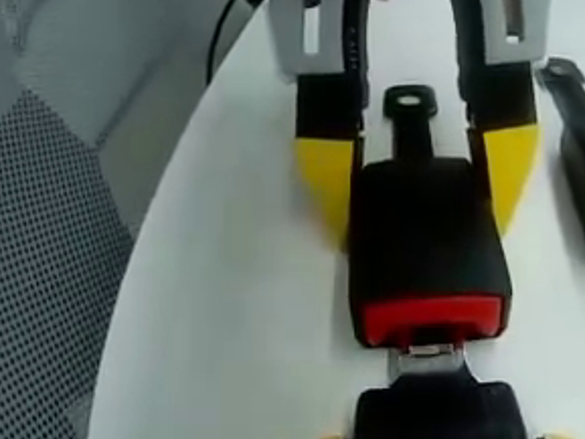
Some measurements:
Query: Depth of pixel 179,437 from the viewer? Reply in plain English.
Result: Relative to the camera, pixel 179,437 sits at a depth of 14.3 cm.
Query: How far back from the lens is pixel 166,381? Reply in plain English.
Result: Along the camera's viewing axis, pixel 166,381 is 15.9 cm out.
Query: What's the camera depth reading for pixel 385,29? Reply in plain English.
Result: The distance between the lens and pixel 385,29 is 29.9 cm.
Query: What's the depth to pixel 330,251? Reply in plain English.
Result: The distance from the camera to pixel 330,251 is 18.0 cm.
